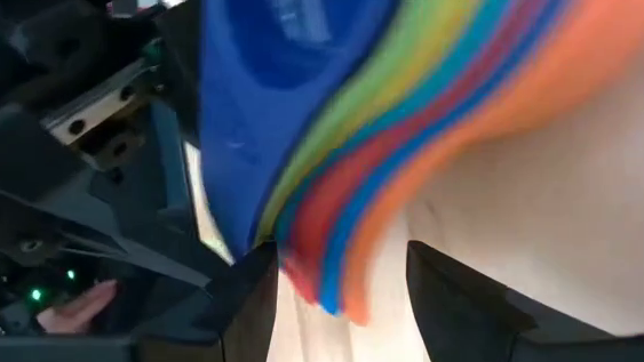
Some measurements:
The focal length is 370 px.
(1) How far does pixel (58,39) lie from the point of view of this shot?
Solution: 4.3 inches
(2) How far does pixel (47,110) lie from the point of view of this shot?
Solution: 4.5 inches
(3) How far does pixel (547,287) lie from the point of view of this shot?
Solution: 4.1 inches
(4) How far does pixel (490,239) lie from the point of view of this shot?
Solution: 4.6 inches
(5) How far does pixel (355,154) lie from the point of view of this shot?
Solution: 3.7 inches
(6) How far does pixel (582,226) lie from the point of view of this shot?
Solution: 3.8 inches
